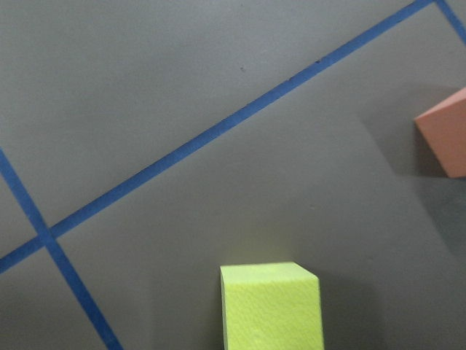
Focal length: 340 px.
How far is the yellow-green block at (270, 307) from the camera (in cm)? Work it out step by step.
True span ≈ 6.0 cm
Edge pixels: (223, 309), (320, 305)
Span in the image = √((320 − 223)² + (309 − 305)²) = 97 px
Depth = focal length × true span ÷ span in the image = 340 × 6.0 ÷ 97 = 21.0 cm
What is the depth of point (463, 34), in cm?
30.8
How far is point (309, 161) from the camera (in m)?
0.28
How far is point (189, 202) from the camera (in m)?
0.27
